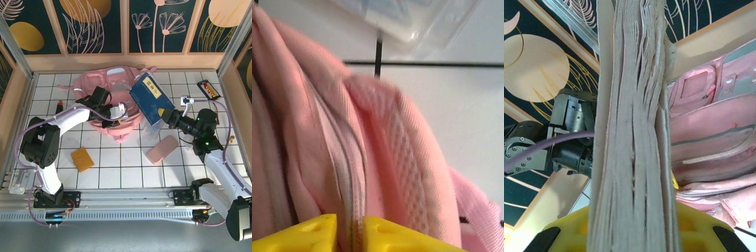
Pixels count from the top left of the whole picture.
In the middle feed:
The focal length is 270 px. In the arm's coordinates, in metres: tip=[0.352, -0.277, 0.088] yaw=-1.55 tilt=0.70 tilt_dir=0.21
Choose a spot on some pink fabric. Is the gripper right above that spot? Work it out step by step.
Pink fabric: at (272, 137)
Where the gripper would land: (349, 229)
Error right in the image ~ -0.039 m
Error up in the image ~ 0.038 m
Image right, in the arm's axes = (cos(yaw), sin(yaw)) = (cos(-1.55), sin(-1.55)) = (0.021, -1.000)
Image up, in the arm's axes = (-sin(yaw), cos(yaw)) = (1.000, 0.021)
Move = error right * image right + error up * image up = -0.039 * (0.021, -1.000) + 0.038 * (1.000, 0.021) = (0.037, 0.040) m
New position = tip + move = (0.352, -0.277) + (0.037, 0.040) = (0.389, -0.237) m
Length of the move = sqrt(0.037**2 + 0.040**2) = 0.054 m
Lined up (within 0.02 m)? 0.054 >= 0.02, so no
